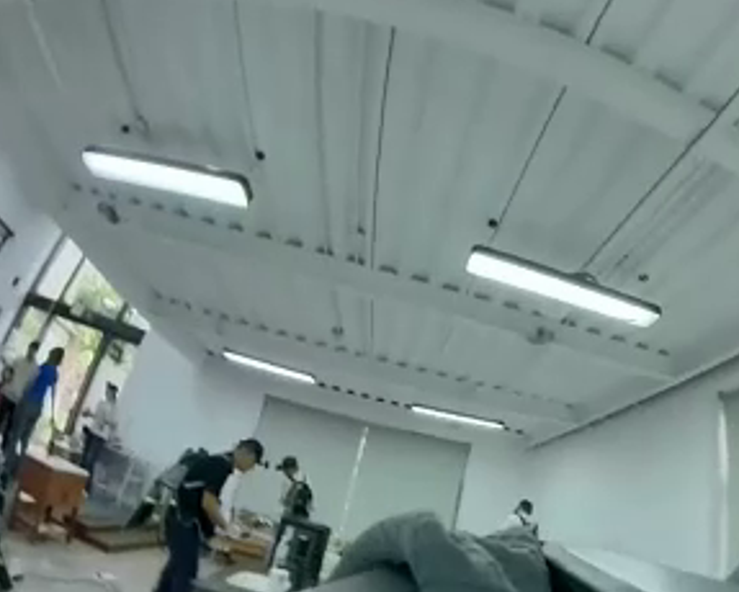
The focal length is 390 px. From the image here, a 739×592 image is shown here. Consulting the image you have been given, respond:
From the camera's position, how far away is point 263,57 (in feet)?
5.980

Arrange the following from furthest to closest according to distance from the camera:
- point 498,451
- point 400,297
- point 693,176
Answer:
point 498,451 > point 400,297 > point 693,176

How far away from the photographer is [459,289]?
9.334 feet

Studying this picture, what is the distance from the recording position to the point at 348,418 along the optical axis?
16.532 feet

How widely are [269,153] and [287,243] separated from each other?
836 millimetres

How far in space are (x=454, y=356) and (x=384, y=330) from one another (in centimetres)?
74.5

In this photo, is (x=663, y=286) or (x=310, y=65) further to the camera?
(x=663, y=286)

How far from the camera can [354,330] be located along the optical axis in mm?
4061

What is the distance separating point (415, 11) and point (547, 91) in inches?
24.36

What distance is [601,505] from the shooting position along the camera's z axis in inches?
122.92

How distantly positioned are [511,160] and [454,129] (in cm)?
31.0

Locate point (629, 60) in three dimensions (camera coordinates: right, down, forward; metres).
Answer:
(0.897, -0.960, 1.168)

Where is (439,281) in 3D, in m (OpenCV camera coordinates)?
(0.495, -0.109, 2.855)

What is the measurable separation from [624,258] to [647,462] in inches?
85.55

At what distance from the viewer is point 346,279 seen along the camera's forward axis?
9.595ft

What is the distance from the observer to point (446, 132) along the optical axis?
5.935 feet

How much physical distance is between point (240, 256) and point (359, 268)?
0.882 meters

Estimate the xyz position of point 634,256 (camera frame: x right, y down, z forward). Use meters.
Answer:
(1.501, -0.280, 1.906)

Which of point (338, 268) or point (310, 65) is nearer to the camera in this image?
point (310, 65)

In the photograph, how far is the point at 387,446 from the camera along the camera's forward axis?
15.826ft

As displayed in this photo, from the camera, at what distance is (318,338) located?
4550 mm

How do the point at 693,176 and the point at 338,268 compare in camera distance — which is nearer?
the point at 693,176

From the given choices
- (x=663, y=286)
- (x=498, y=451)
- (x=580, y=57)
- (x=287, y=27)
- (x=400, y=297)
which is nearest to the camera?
(x=580, y=57)
